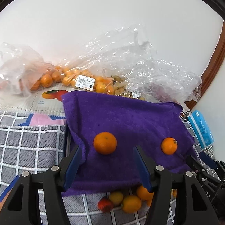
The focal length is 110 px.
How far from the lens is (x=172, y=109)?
32.3 cm

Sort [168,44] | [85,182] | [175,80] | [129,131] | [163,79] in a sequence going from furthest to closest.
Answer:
[168,44]
[163,79]
[175,80]
[129,131]
[85,182]

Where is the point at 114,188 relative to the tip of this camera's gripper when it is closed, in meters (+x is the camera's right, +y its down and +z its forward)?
(0.011, 0.068, 0.001)

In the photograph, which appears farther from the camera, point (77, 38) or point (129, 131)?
point (77, 38)

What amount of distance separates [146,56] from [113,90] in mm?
162

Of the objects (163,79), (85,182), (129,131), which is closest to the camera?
(85,182)

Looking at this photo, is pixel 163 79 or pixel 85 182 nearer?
pixel 85 182

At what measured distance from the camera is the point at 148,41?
31.3cm

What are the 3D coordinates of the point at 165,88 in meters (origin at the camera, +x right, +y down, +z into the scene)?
(0.170, -0.080, 0.307)

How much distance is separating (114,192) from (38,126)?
19.1 cm

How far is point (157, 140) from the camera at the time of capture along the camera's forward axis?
0.824 ft

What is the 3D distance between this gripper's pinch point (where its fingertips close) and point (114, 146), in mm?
55

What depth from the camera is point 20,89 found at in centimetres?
18.9

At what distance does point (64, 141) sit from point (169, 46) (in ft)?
1.58

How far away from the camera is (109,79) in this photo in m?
0.32

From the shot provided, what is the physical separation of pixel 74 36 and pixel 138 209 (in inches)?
18.13

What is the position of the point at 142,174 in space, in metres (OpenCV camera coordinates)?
(0.026, 0.052, 0.077)

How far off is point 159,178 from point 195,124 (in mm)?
407

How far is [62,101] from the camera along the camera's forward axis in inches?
8.23

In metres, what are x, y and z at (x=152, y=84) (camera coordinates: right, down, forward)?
(0.123, -0.089, 0.307)

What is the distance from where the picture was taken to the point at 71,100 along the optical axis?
0.21 meters

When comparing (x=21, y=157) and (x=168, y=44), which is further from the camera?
(x=168, y=44)

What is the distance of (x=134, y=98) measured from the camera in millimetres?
318

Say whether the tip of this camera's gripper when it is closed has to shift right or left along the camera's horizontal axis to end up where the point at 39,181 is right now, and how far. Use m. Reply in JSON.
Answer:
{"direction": "left", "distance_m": 0.048}

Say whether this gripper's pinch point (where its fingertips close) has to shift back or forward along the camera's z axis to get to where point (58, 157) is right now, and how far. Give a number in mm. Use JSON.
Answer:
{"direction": "forward", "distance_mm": 29}

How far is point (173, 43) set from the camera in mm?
319

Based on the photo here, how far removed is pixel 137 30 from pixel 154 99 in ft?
0.75
